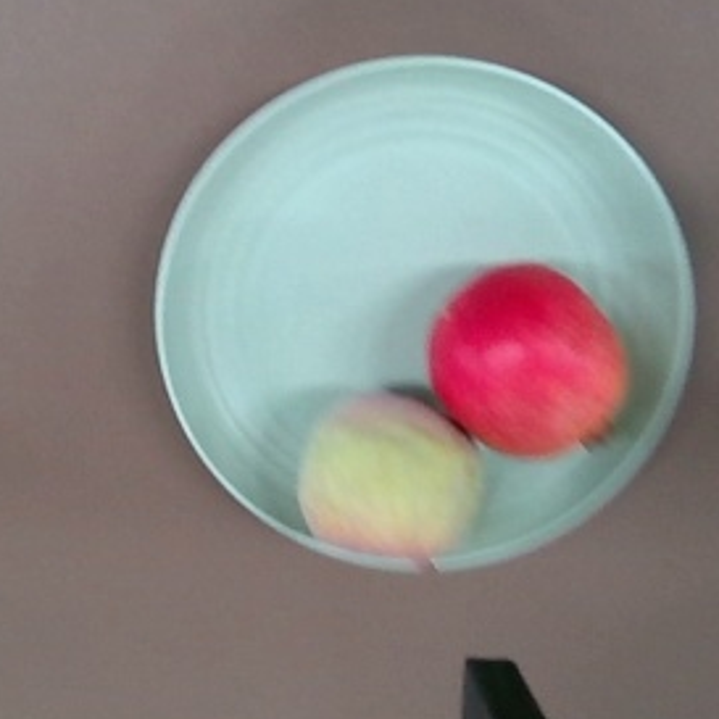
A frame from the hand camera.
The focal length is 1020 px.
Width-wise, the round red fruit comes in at 8.1 cm.
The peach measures 7.5 cm across.
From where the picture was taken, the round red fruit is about 38.7 cm away.
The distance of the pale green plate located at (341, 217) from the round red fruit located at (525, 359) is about 10.6 cm.
